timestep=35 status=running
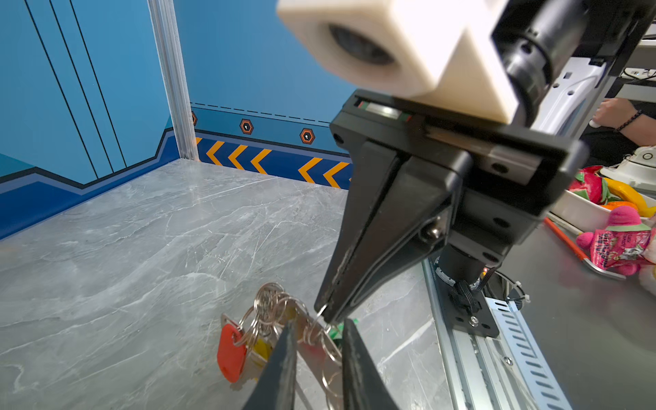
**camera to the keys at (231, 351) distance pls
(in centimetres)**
Approx. 15.3 cm.

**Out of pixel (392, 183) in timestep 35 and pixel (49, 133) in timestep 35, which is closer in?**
Pixel (392, 183) in timestep 35.

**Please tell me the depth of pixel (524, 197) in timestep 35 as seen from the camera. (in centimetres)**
Approx. 9.3 cm.

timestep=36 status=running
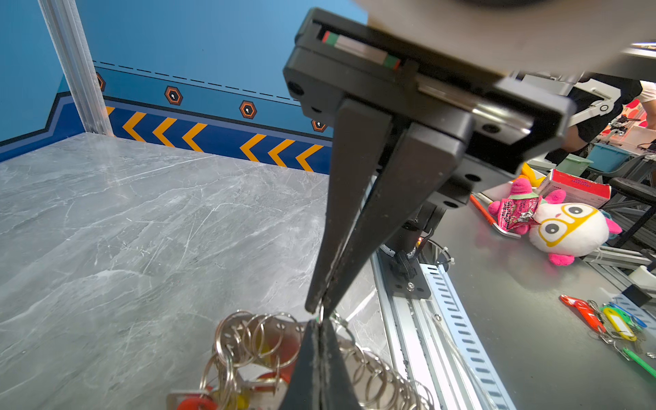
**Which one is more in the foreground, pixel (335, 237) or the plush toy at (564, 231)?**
Pixel (335, 237).

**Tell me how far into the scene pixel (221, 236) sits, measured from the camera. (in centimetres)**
Approx. 38.4 cm.

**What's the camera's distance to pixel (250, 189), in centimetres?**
Approx. 50.8 cm.

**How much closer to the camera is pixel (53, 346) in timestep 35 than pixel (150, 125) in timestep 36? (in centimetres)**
39.0 cm.

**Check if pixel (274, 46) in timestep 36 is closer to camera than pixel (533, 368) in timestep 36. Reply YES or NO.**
NO.

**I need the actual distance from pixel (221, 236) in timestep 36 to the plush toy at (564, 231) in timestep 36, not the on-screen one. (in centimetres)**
Approx. 67.1 cm.

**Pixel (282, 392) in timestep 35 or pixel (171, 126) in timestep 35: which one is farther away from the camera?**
Pixel (171, 126) in timestep 35.

